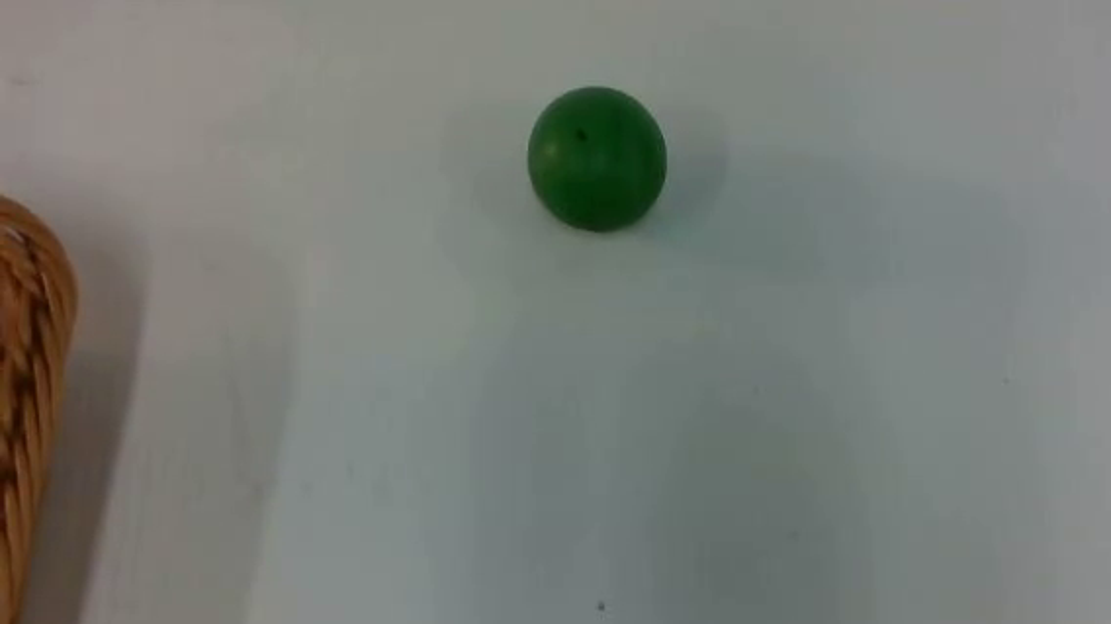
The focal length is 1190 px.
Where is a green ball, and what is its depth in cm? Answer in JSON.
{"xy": [597, 157], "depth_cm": 36.3}
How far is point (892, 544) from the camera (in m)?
0.368
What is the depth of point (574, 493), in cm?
37.1
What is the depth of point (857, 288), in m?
0.392
